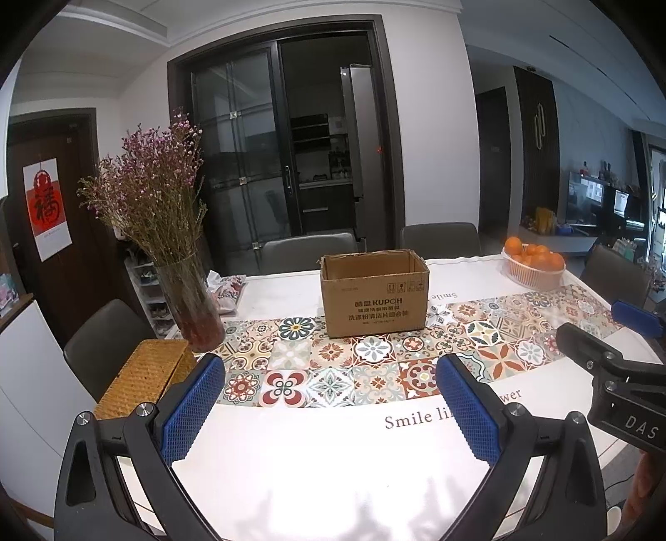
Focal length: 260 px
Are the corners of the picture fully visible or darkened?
Darkened, with black corners

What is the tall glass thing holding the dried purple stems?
A vase

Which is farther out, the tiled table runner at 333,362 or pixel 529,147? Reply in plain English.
Pixel 529,147 is deeper.

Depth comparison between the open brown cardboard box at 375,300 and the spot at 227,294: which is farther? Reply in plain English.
The farther one is the spot at 227,294.

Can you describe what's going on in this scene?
A pair of dark grippers with blue pads reaches over a dining table with a white cover and a patterned tile-style band. On the table are a cardboard box, a basket of orange fruit, a woven container and a vase of dried flowers. Behind it are dark chairs, a sliding glass door and a living area.

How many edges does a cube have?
Twelve

